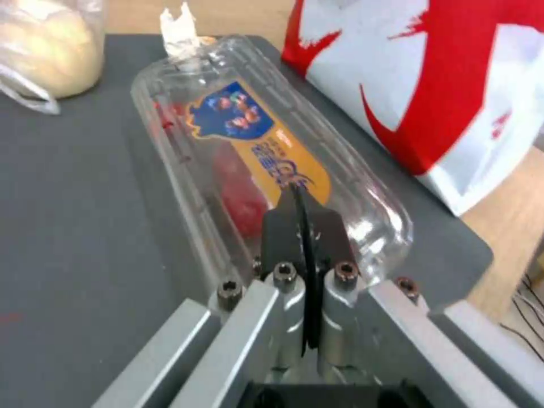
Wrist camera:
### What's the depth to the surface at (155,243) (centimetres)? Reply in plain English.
Depth: 17.3cm.

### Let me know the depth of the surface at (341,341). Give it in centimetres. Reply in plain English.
About 9.5cm from the camera.

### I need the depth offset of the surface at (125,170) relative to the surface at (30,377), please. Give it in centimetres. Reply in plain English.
About 8.5cm further away.

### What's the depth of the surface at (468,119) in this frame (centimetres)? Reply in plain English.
It's 23.8cm away.

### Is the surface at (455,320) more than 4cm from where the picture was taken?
yes

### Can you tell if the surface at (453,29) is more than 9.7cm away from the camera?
yes

